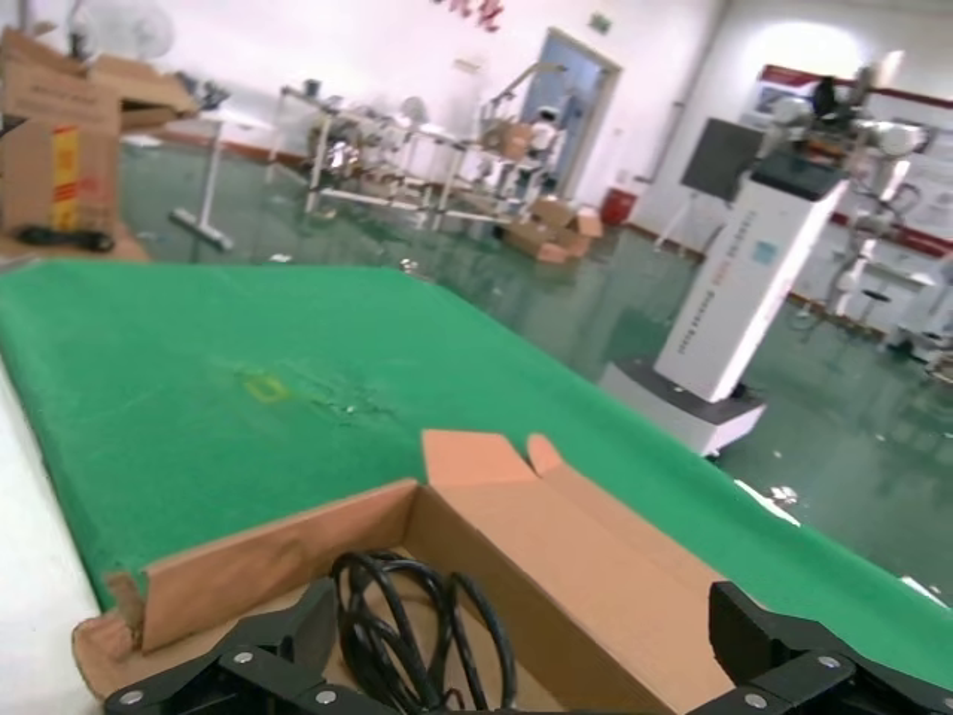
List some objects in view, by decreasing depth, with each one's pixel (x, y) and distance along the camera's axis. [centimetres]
1. black display board: [724, 149], 638.0 cm
2. blue door: [575, 93], 603.8 cm
3. open cardboard box: [556, 231], 523.3 cm
4. white fan: [414, 109], 488.2 cm
5. white mobile robot: [812, 151], 221.8 cm
6. black cable: [100, 242], 145.8 cm
7. open cardboard box: [60, 140], 133.8 cm
8. open cardboard box: [599, 609], 35.9 cm
9. black cable: [383, 659], 29.8 cm

